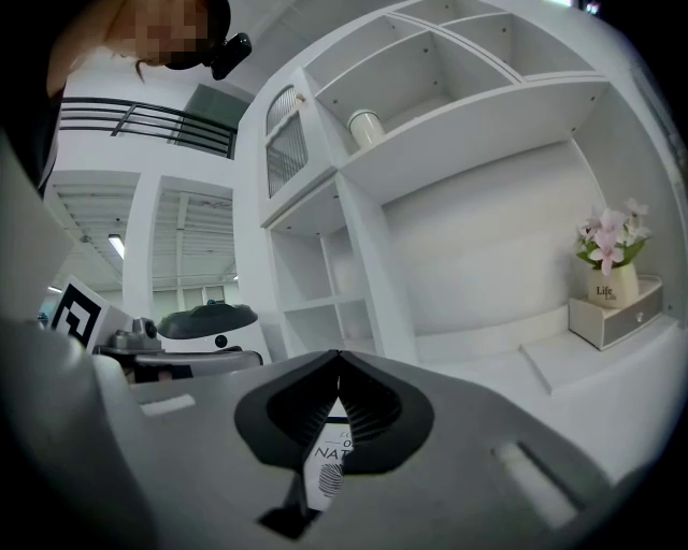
1. Which is nearer to us in this shot, pixel (416, 327) or pixel (275, 307)? Tell me briefly.
Should be pixel (416, 327).
2. how far away is pixel (310, 313) from the camera in this shot
Tell me briefly.
49.2 centimetres, roughly.
3. Which is nearer to the camera, would you say: pixel (476, 315) or pixel (228, 212)? Answer in a sentence.
I'd say pixel (476, 315).
4. In this picture, how far from the camera is pixel (438, 309)? Tell me briefly.
Depth: 41.8 centimetres.
5. Depth to pixel (381, 162), please. Tell me briefly.
Estimated at 29.2 centimetres.
